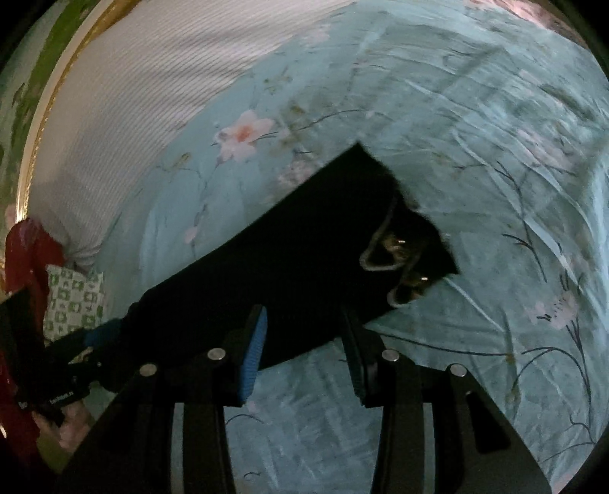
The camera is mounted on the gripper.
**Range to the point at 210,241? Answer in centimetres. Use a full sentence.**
The camera is separated from the point at 210,241 by 28.9 cm.

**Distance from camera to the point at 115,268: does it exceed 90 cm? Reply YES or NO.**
NO

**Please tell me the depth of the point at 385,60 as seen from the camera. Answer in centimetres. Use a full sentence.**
From the viewpoint of this photo, the point at 385,60 is 21.1 cm away.

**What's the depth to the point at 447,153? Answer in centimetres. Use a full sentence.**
Along the camera's viewing axis, the point at 447,153 is 14.7 cm out.

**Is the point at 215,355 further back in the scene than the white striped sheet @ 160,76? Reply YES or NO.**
NO

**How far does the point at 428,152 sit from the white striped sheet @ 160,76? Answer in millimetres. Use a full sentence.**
The actual distance between the white striped sheet @ 160,76 and the point at 428,152 is close to 485 mm.

